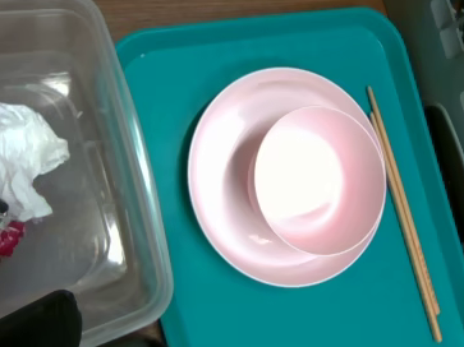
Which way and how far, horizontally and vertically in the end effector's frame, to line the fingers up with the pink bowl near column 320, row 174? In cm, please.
The gripper should go 3.7 centimeters to the right and 10.0 centimeters down.

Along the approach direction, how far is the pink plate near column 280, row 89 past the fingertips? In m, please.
0.287 meters more.

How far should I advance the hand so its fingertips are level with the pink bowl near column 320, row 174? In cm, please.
Approx. 26.6 centimeters.

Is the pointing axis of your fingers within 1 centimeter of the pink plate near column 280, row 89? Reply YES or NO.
NO

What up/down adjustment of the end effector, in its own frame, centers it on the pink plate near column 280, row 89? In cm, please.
The gripper should go 2.8 centimeters down.

